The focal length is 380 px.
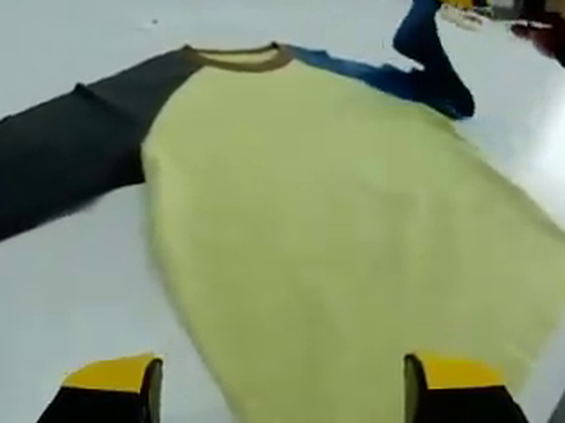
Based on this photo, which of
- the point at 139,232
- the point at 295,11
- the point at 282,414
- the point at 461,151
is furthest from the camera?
the point at 295,11

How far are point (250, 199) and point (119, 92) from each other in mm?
168

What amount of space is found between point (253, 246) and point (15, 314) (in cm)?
14.3

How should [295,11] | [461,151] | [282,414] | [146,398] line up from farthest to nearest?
1. [295,11]
2. [461,151]
3. [282,414]
4. [146,398]

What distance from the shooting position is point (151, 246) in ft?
0.687

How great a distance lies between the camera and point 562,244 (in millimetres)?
309

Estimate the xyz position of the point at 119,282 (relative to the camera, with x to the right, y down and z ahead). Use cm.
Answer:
(-8.7, 3.9, 18.8)

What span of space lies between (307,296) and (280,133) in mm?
157

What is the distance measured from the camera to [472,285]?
0.802 ft

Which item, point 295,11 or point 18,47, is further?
point 295,11

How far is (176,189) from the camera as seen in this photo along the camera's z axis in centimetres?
24.2

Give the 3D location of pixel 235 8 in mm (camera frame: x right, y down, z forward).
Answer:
(-76, -334, 561)

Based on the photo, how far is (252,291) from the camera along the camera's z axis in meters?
0.205

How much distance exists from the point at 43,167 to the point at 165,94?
0.135 meters

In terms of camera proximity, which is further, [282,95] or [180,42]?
[180,42]

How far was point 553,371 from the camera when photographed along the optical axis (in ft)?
0.662

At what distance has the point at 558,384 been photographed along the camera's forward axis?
0.637 feet

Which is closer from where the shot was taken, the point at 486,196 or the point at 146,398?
the point at 146,398

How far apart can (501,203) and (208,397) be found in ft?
1.032

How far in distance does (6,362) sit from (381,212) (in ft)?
0.848

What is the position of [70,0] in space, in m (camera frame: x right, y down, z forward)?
(-0.338, -0.331, 0.470)

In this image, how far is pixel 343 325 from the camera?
20.2 cm

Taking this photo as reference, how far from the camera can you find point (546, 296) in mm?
252
